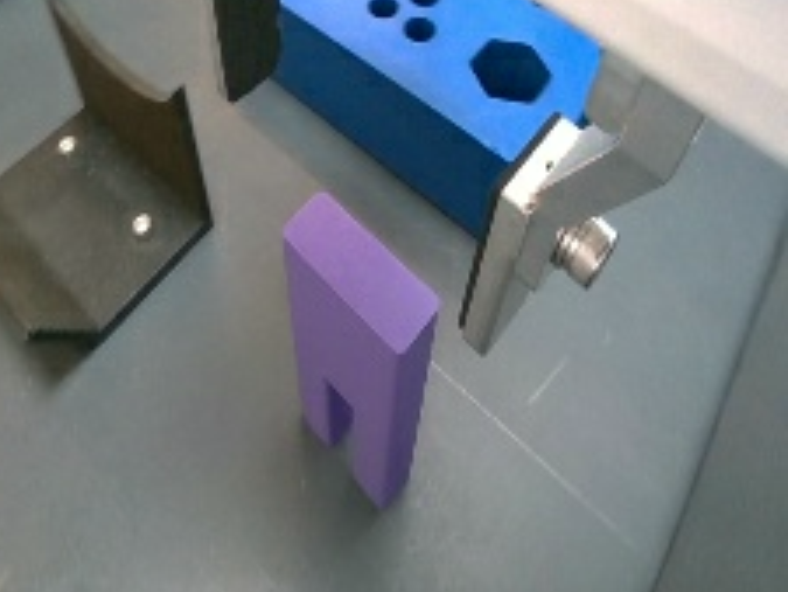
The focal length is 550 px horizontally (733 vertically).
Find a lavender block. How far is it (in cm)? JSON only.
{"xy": [362, 327], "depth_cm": 16.7}
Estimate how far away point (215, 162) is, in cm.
33.9
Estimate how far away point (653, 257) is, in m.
0.30
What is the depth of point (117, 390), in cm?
26.9
